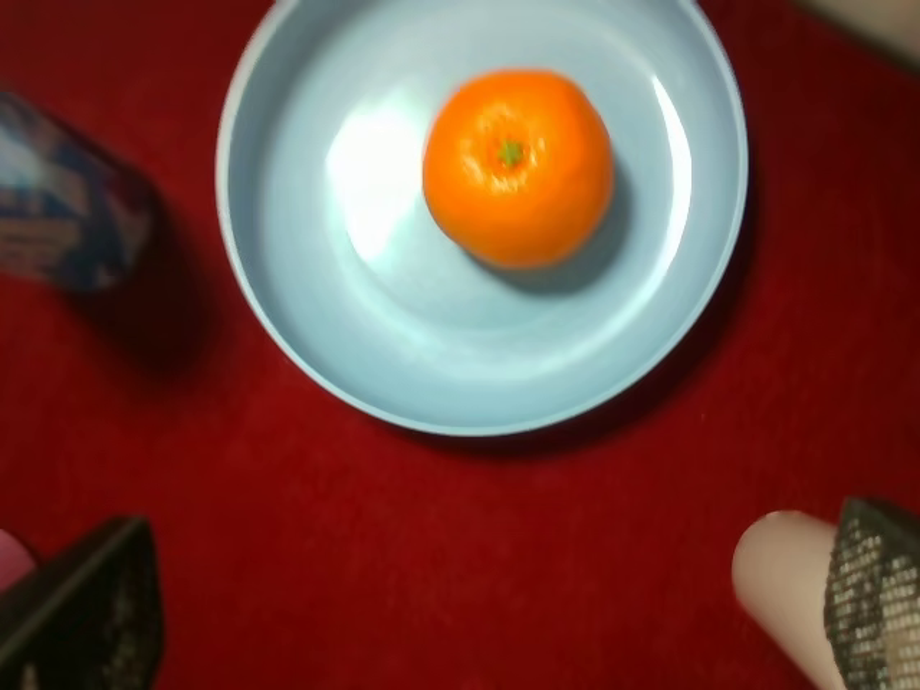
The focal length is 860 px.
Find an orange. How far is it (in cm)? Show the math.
Position in the image: (519, 173)
Opposite edges: (518, 71), (518, 268)
Size in pixels = 268 - 71 = 197 px
Physical size ≈ 7.4 cm
Distance = focal length × physical size / size in pixels = 860 × 7.4 / 197 = 32.3 cm
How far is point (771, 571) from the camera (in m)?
0.314
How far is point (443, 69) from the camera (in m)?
0.379
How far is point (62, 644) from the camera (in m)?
0.090
